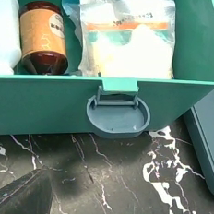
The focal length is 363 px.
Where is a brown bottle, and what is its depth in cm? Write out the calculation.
Pixel: (43, 35)
Endpoints: (21, 40), (63, 36)
Size in the image = sqrt((63 - 21)^2 + (40 - 36)^2) = 42 px
Physical size: about 4.0 cm
Distance from the camera = focal length * physical size / size in the image = 363 * 4.0 / 42 = 34.6 cm
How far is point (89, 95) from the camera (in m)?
0.28
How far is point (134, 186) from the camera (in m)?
0.37
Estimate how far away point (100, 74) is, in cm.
32.8
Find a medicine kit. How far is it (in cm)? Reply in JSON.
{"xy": [43, 106], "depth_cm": 28.8}
